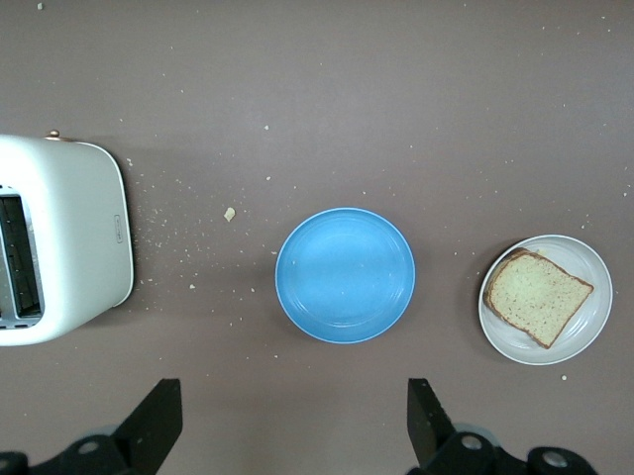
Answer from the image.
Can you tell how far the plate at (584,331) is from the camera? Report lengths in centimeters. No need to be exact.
Roughly 58 cm
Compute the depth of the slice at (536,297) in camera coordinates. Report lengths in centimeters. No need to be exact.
Roughly 56 cm
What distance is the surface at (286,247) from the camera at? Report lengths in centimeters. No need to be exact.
Roughly 54 cm
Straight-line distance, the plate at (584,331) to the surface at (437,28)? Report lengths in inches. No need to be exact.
Roughly 19 in
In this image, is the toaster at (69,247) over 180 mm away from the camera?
Yes
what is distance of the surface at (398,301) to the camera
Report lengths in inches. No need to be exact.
Roughly 22 in
